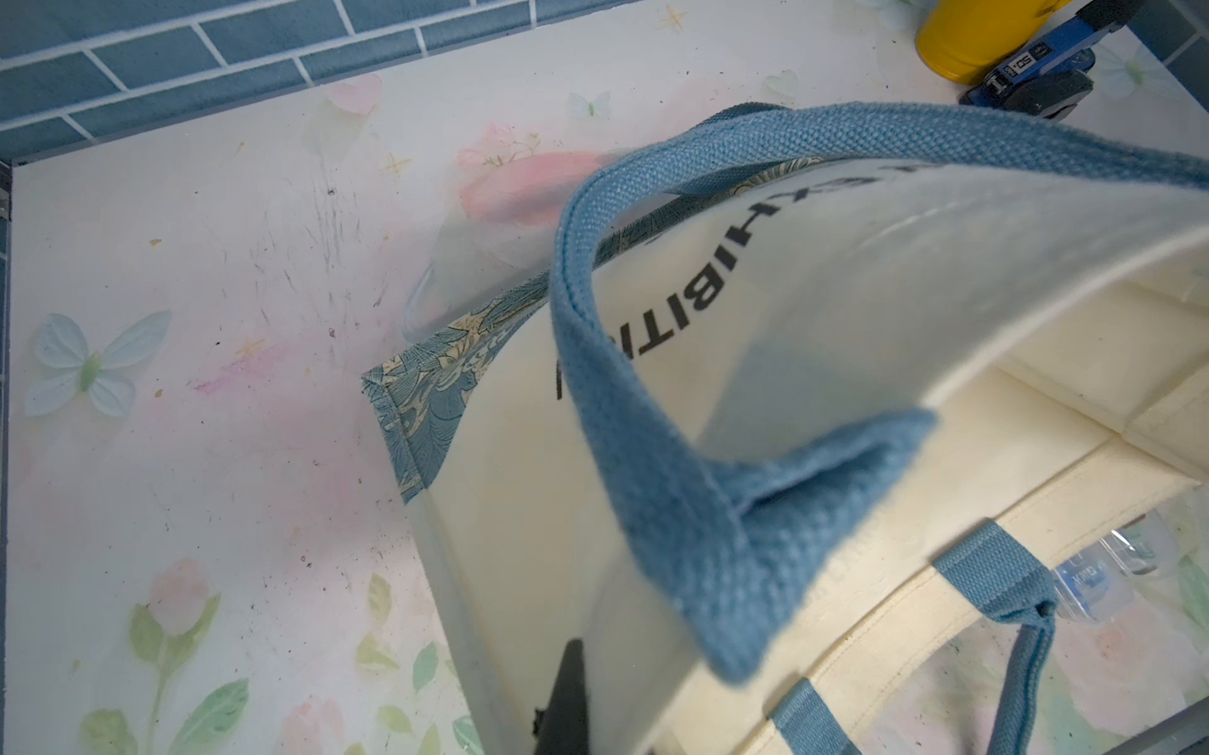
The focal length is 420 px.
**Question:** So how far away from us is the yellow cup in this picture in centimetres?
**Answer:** I'd estimate 40.1 cm.

